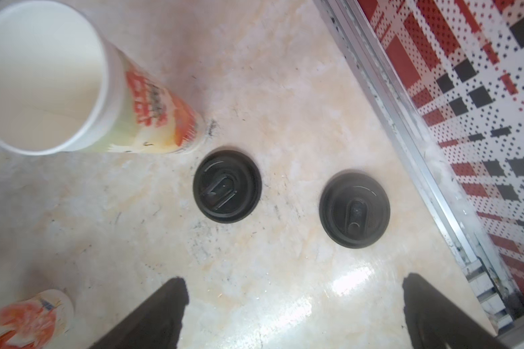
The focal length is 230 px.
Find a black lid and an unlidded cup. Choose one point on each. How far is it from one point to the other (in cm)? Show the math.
Black lid: pixel (228, 177), depth ≈ 28.8 cm
Unlidded cup: pixel (40, 69), depth ≈ 15.8 cm
Offset in the image plane ≈ 12.2 cm
Depth offset = 28.8 − 15.8 = 13.0 cm
Straight-line distance = √(offset in the image plane² + depth offset²) = √(12.2² + 13.0²) = 17.8 cm
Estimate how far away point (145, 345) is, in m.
0.074
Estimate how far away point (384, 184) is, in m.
0.301
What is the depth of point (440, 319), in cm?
7.1
